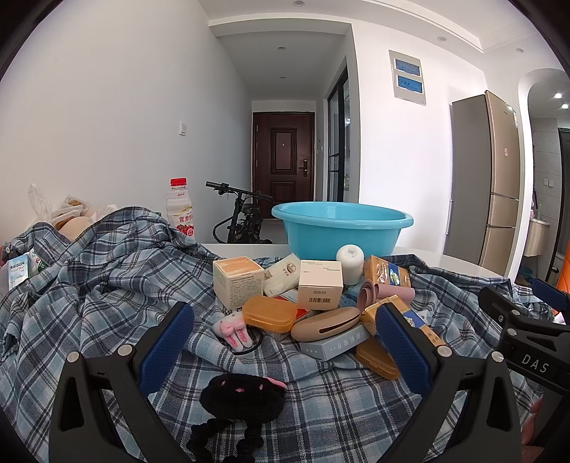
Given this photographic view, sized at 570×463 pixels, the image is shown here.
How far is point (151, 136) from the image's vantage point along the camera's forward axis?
2.918ft

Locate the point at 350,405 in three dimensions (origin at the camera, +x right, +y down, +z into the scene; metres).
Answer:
(0.059, 0.149, 0.149)

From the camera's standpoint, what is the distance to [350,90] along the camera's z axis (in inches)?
59.71

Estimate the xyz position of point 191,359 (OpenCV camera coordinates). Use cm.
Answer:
(-10.1, 12.9, 19.6)

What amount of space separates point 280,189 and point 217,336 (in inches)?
161.75

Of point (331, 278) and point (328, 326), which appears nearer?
point (328, 326)

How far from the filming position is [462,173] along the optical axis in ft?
4.347

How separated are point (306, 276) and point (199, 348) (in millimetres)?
143

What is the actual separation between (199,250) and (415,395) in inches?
16.40

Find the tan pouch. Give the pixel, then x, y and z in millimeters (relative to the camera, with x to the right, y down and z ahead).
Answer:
(326, 322), at (41, 80, 201)

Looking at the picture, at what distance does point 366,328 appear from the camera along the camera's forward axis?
0.209 m

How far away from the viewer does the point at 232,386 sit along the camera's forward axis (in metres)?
0.135

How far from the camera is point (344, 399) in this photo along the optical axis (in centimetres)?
15.7

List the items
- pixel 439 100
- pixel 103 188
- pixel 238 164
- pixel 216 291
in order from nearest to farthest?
1. pixel 216 291
2. pixel 103 188
3. pixel 439 100
4. pixel 238 164

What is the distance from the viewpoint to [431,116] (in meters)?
1.329

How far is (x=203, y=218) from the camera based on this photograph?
69.22 inches

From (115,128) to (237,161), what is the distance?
233.2cm

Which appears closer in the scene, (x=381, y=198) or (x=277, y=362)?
(x=277, y=362)
